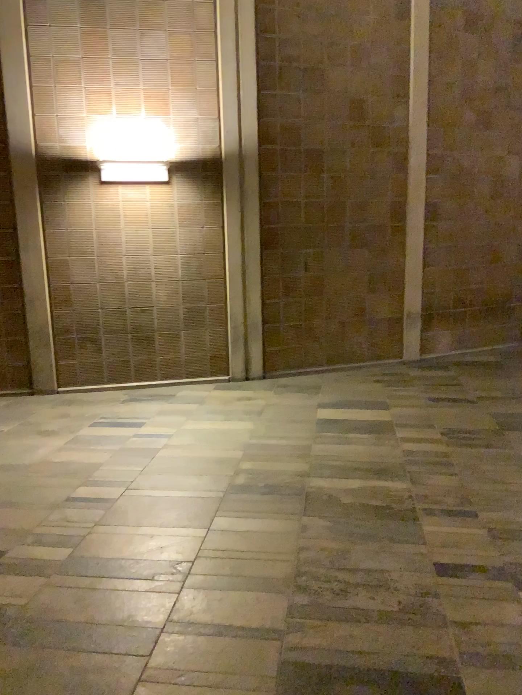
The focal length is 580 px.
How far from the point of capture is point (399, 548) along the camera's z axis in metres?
2.65

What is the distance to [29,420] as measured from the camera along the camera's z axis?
183 inches

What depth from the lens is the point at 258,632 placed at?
211 cm

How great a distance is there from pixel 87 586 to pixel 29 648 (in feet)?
1.25

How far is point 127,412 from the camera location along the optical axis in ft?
15.9

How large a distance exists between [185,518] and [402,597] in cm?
119

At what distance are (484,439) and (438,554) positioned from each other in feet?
5.36

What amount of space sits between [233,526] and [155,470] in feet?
3.05

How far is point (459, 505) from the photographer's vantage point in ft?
10.0

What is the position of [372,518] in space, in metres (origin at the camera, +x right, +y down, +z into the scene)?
(0.57, 0.91, 2.94)

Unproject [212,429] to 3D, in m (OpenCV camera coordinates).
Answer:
(-0.37, 0.68, 4.43)

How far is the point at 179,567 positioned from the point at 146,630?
0.42 m

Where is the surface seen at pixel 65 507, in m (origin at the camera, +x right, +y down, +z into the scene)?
(-1.06, 0.92, 3.15)

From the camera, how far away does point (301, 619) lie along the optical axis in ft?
7.15

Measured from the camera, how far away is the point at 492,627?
2115 millimetres

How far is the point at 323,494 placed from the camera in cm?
325

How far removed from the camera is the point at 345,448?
395 cm
